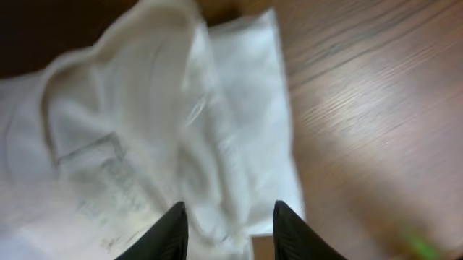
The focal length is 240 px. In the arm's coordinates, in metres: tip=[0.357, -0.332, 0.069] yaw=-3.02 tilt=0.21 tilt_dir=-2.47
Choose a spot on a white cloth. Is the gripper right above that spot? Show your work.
White cloth: at (145, 126)
Where the gripper would land: (212, 144)
Error right in the image ≈ -0.042 m
Error up in the image ≈ 0.015 m
Image right, in the arm's axes = (cos(yaw), sin(yaw)) = (cos(-3.02), sin(-3.02)) = (-0.993, -0.121)
Image up, in the arm's axes = (-sin(yaw), cos(yaw)) = (0.121, -0.993)
Move = error right × image right + error up × image up = -0.042 × (-0.993, -0.121) + 0.015 × (0.121, -0.993) = (0.044, -0.010) m
Goal = tip + move = (0.357, -0.332) + (0.044, -0.010) = (0.401, -0.342) m
Length of the move = √(0.044² + (-0.010)²) = 0.045 m
Lined up (within 0.02 m)? 0.045 ≥ 0.02, so no
